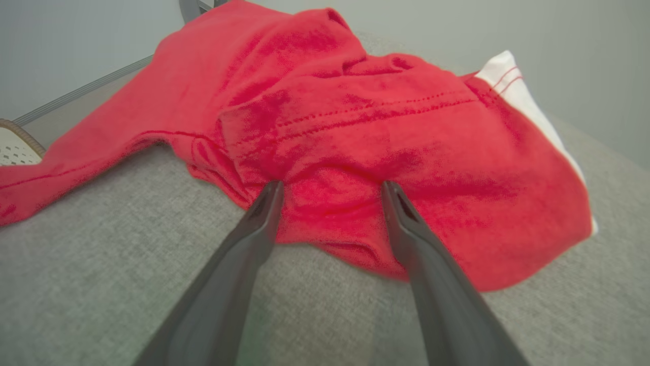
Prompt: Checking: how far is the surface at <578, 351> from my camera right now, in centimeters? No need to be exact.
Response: 9

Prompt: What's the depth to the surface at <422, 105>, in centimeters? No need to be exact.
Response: 10

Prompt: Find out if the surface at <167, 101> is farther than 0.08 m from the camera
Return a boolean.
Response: True

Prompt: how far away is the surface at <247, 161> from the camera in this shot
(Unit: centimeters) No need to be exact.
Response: 10

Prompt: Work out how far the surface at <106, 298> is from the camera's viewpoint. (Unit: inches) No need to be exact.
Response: 3

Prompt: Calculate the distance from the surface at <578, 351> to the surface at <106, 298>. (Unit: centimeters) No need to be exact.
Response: 17

